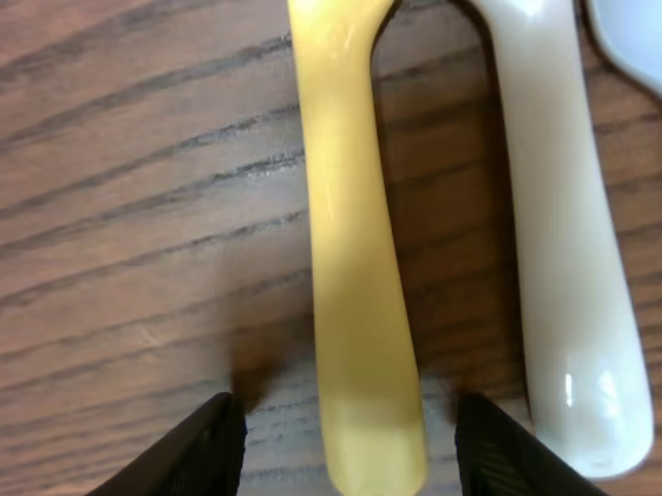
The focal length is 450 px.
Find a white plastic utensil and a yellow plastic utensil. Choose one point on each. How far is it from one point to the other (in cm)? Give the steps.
White plastic utensil: pixel (586, 367), depth ≈ 8.8 cm
Yellow plastic utensil: pixel (367, 373), depth ≈ 8.0 cm
Difference in the image plane ≈ 4.4 cm
Depth difference = 8.8 - 8.0 = 0.8 cm
Total distance = sqrt(difference in the image plane^2 + depth difference^2) = sqrt(4.4^2 + 0.8^2) = 4.5 cm
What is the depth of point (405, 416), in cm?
8.2
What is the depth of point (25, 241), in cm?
9.1
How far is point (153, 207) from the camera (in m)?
0.088
